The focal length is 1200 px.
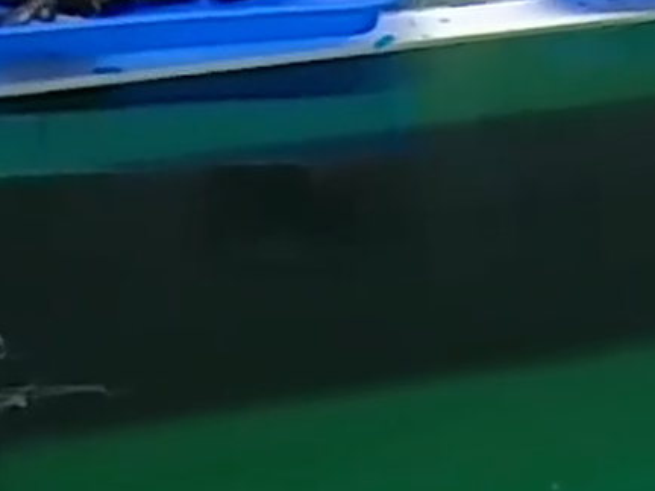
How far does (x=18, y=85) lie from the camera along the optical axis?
28.77 inches

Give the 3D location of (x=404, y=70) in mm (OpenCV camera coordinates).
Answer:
(48, -109, 751)

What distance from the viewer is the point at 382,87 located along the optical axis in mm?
758

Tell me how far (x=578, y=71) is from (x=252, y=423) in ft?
1.09

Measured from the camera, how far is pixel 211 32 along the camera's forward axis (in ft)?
2.45

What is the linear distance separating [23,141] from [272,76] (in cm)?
19.1

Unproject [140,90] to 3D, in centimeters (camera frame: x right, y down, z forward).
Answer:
(-11.4, -9.6, 75.9)

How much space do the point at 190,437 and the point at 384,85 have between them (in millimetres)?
294

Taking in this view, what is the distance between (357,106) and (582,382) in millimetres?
286

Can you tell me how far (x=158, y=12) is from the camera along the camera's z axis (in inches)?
29.37

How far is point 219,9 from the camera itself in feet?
2.48

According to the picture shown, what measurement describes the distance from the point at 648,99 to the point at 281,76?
23.2cm

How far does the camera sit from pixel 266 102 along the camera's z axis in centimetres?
79.0

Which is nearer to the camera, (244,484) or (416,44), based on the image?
(244,484)

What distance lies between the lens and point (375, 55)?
0.74 meters

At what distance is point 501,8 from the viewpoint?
757 millimetres

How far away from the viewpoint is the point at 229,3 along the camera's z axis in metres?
0.76

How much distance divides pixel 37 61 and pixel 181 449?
0.949ft

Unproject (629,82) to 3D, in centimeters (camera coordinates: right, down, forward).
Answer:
(19.1, -10.3, 74.4)
